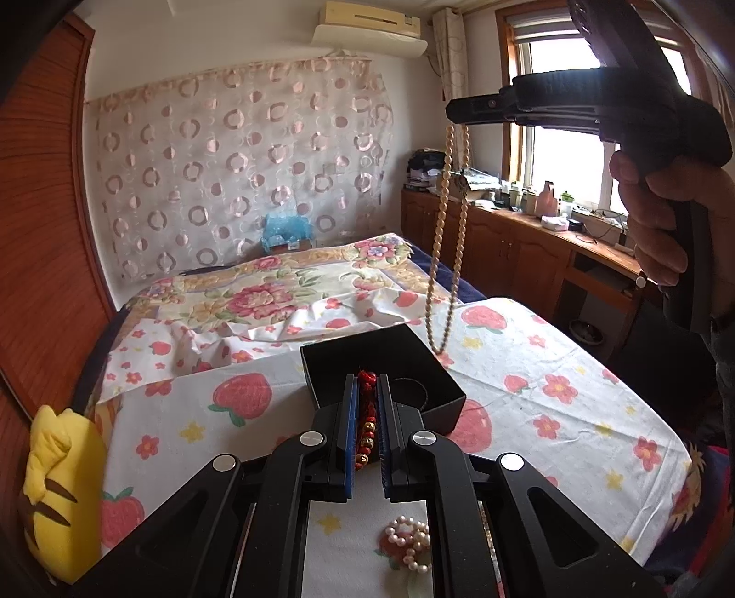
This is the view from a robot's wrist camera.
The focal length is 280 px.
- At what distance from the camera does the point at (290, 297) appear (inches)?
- 42.4 in.
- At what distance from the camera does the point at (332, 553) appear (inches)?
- 6.4 in.
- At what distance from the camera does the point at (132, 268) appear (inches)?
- 60.7 in.
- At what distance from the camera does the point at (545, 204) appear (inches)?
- 51.7 in.
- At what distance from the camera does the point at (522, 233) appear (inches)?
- 51.1 in.
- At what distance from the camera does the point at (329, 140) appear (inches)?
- 69.9 in.
